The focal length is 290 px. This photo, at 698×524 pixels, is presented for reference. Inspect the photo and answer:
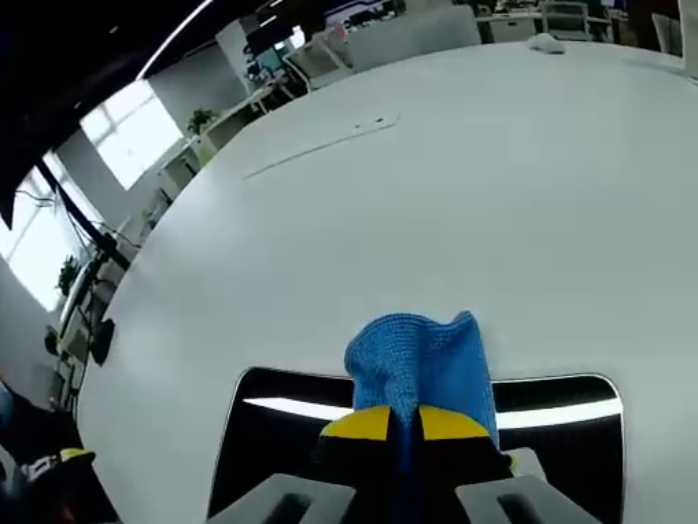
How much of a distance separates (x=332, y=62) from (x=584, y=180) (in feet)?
6.49

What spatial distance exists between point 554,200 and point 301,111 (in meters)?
0.74

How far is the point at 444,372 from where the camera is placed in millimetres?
113

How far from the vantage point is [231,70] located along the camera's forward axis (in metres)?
4.32

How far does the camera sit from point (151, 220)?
3851 millimetres

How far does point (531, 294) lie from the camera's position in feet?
0.45

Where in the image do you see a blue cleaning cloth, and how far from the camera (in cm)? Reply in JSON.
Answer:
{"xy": [418, 366], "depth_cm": 11.1}

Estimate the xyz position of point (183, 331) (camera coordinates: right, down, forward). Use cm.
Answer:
(-18.8, 7.3, 27.8)

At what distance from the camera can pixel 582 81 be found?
0.943 ft

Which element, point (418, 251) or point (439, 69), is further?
point (439, 69)

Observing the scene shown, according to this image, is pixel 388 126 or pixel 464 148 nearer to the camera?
pixel 464 148

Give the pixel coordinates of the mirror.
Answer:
(558, 432)

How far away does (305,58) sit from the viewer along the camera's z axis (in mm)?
1660

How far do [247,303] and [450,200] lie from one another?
0.646 feet

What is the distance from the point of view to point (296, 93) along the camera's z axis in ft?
11.06

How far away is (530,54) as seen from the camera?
0.46 metres

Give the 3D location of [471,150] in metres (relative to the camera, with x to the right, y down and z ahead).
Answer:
(0.120, -0.115, 0.257)

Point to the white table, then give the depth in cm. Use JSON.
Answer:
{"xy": [483, 192], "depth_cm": 20.9}

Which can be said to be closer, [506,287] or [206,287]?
[506,287]

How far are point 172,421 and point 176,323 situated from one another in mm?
128
